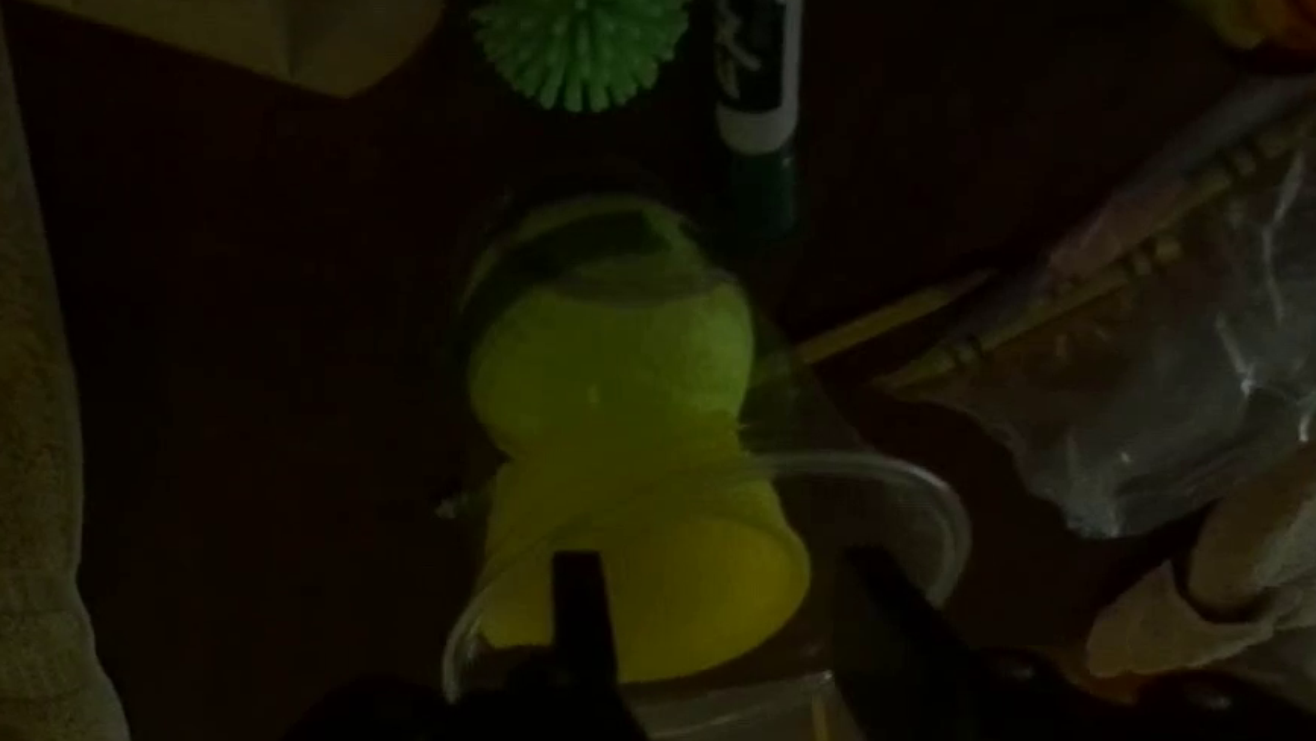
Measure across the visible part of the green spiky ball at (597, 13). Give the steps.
True size: about 3.6 cm
Edges: (474, 13), (686, 13)
Size in pixels = 686 - 474 = 212 px
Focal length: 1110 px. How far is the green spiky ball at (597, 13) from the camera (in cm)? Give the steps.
Depth = focal length * true size / size in pixels = 1110 * 3.6 / 212 = 18.8 cm
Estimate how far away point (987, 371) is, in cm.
33.3
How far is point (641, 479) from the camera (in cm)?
18.8
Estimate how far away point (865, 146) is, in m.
0.259
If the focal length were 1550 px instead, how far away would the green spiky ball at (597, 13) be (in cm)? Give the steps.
Depth = focal length * true size / size in pixels = 1550 * 3.6 / 212 = 26.3 cm
